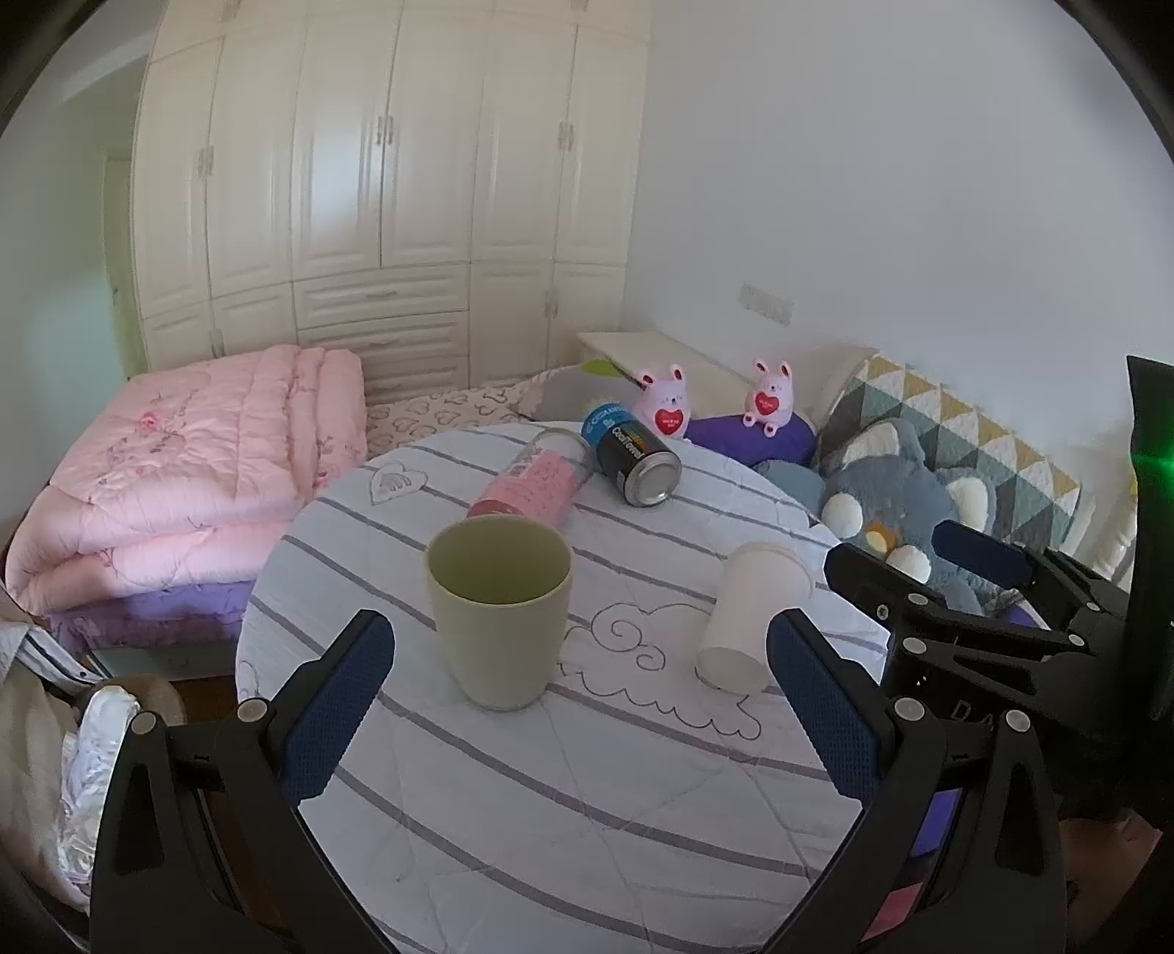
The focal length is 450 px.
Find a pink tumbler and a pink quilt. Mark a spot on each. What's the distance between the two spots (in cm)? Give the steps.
Pink tumbler: at (544, 478), depth ~ 36.7 cm
Pink quilt: at (238, 481), depth ~ 69.7 cm
Gap across the image ~ 62.6 cm
Depth gap = 69.7 - 36.7 = 33.0 cm
Total distance = sqrt(gap across the image**2 + depth gap**2) = sqrt(62.6**2 + 33.0**2) = 70.8 cm
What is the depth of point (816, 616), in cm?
33.6
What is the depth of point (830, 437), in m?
0.985
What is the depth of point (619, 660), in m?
0.298
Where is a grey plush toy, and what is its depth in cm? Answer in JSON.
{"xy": [882, 501], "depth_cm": 74.5}
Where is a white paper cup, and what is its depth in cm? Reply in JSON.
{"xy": [764, 581], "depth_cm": 28.9}
